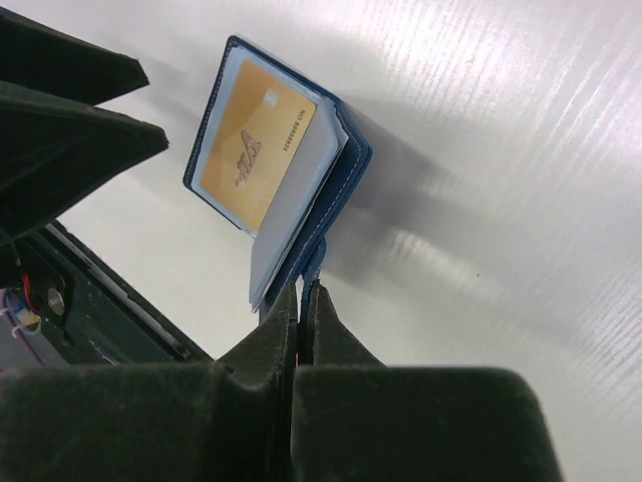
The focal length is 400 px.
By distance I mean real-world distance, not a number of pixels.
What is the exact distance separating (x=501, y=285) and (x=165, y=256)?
24.5cm

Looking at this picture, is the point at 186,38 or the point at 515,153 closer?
the point at 515,153

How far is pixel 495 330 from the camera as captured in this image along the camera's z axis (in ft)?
0.631

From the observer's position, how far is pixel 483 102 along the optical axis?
0.173 metres

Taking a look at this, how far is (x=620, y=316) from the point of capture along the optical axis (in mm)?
164

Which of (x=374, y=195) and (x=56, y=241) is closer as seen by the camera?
(x=374, y=195)

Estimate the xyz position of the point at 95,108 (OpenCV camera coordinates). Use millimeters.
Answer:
(-97, -57, 166)

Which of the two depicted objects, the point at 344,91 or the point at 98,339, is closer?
the point at 344,91

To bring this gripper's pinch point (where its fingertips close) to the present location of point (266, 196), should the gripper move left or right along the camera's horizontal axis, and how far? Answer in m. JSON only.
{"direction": "left", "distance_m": 0.028}

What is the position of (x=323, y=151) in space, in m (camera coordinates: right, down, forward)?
(0.000, -0.037, 0.160)

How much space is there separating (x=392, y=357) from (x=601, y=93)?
15.9 cm

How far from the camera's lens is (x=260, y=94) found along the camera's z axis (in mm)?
221

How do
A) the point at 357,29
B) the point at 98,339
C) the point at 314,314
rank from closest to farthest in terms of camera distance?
1. the point at 314,314
2. the point at 357,29
3. the point at 98,339

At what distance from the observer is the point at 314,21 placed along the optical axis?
20.4 cm

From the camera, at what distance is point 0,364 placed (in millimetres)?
547

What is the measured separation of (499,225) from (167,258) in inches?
9.59

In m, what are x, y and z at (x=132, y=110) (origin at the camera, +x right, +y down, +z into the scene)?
(-0.143, -0.099, 0.293)

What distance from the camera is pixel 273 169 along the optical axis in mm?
226

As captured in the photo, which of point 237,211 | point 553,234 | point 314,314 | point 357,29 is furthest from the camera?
point 237,211

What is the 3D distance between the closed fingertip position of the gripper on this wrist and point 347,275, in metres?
0.081

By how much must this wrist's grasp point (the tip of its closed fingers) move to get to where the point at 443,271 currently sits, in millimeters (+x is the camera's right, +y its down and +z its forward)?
(67, -5, 50)

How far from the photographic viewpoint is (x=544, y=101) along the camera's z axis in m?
0.161

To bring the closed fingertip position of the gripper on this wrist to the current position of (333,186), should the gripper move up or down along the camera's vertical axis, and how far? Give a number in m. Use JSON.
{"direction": "up", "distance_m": 0.042}

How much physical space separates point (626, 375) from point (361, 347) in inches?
5.86

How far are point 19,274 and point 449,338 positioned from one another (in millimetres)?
462

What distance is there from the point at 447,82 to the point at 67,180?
0.579 feet

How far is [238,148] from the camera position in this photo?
236 mm
